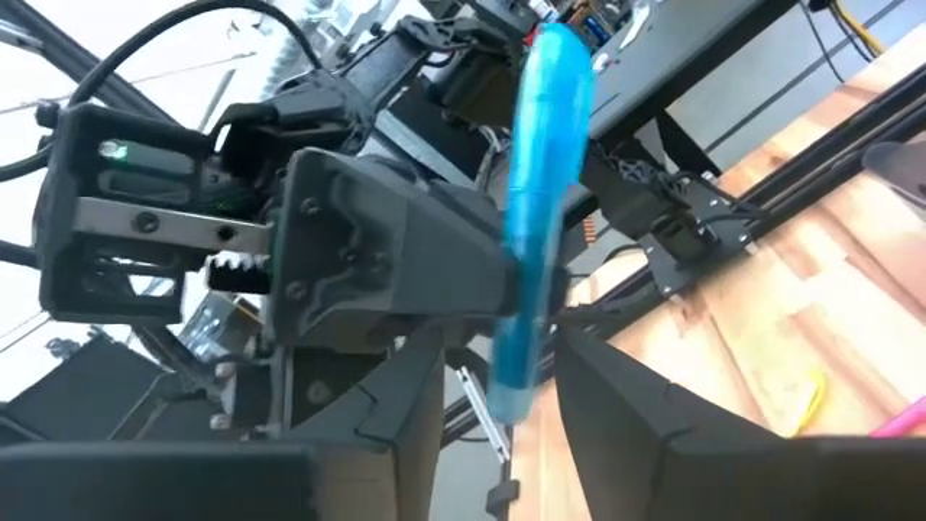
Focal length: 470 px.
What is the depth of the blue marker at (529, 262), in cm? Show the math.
Real span ≈ 8.6 cm
Edges: (504, 422), (567, 28)
Span in pixels = √((567 − 504)² + (422 − 28)²) = 399 px
Distance = focal length × real span ÷ span in pixels = 470 × 8.6 ÷ 399 = 10.1 cm
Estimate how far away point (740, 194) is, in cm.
64.2
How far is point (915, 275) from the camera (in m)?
0.39
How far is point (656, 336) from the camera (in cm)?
59.6
